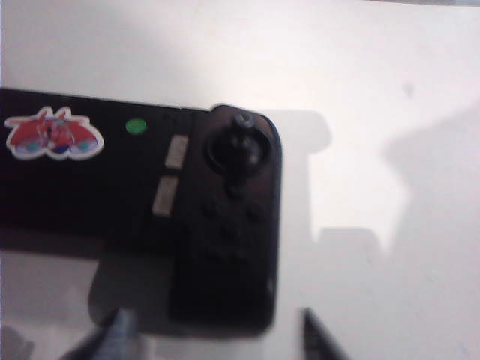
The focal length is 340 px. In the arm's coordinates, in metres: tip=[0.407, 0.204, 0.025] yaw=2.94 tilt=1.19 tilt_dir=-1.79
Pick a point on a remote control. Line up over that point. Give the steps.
Remote control: pixel (166, 181)
Where the gripper would land: (216, 340)
Error right in the picture ≈ -0.028 m
Error up in the picture ≈ 0.065 m
Picture right, in the arm's axes = (cos(yaw), sin(yaw)) = (cos(2.94), sin(2.94)) = (-0.980, 0.200)
Picture up, in the arm's axes = (-sin(yaw), cos(yaw)) = (-0.200, -0.980)
Move = error right × picture right + error up × picture up = -0.028 × (-0.980, 0.200) + 0.065 × (-0.200, -0.980) = (0.014, -0.069) m
New position = tip + move = (0.407, 0.204) + (0.014, -0.069) = (0.421, 0.135) m
Length of the move = √(0.014² + (-0.069)²) = 0.070 m
Lined up already (within 0.02 m)? 0.070 ≥ 0.02, so no
